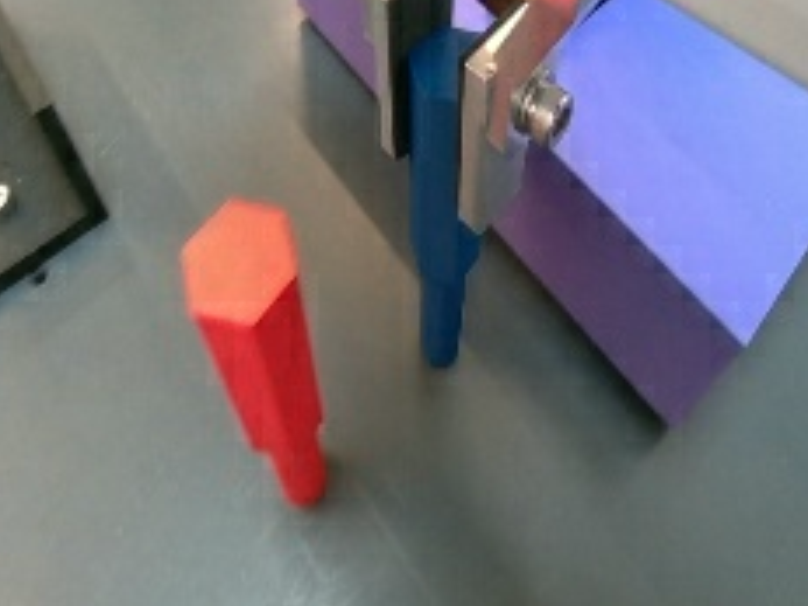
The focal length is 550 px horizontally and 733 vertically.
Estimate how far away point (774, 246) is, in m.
0.17
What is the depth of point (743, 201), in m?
0.18
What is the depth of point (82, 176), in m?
0.21
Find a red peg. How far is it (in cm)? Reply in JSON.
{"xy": [257, 348], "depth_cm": 10.4}
